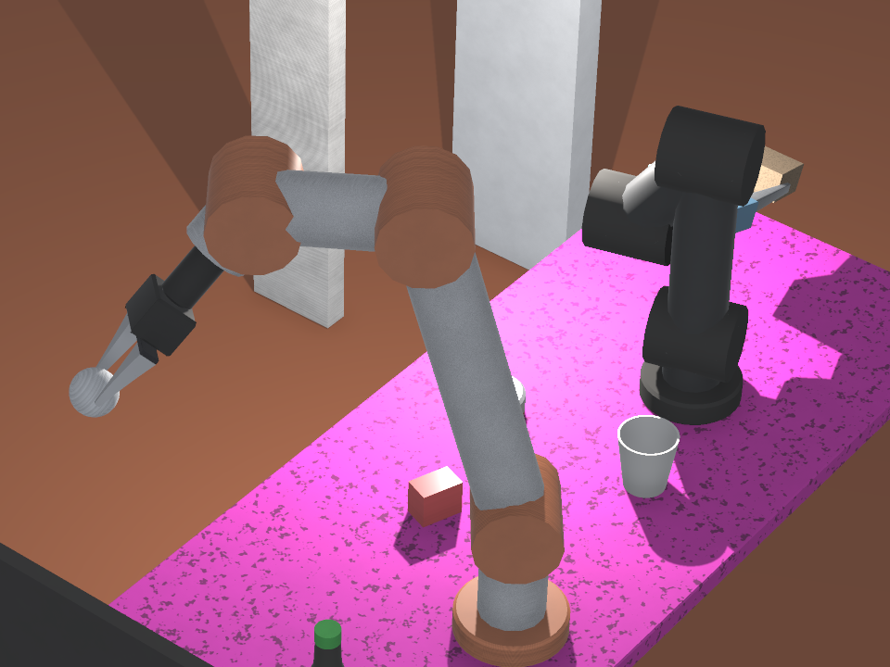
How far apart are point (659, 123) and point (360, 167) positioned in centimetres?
56.4

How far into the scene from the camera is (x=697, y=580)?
3900 millimetres

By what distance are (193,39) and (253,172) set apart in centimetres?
253.8

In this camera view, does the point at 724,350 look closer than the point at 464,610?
No

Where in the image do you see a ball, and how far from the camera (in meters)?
[90, 391], 3.561 meters

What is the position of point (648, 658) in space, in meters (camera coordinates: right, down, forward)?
(0.301, 0.480, 4.702)

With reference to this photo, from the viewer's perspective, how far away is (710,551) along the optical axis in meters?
3.941

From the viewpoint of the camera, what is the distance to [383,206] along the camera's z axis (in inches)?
134.13

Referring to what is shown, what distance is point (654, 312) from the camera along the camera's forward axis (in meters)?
4.084

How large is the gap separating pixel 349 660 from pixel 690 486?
0.536 m

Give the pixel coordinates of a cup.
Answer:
(646, 454)

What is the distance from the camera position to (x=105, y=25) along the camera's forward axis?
600.1 cm

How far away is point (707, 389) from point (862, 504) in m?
0.928

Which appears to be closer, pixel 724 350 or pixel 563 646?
pixel 563 646

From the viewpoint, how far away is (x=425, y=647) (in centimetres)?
379.6

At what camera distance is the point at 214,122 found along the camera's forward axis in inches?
226.72

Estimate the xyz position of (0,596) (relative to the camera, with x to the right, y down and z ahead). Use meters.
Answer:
(-0.494, 0.292, 3.534)

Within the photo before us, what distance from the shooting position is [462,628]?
3.776m

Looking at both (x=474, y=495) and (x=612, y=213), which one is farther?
(x=612, y=213)
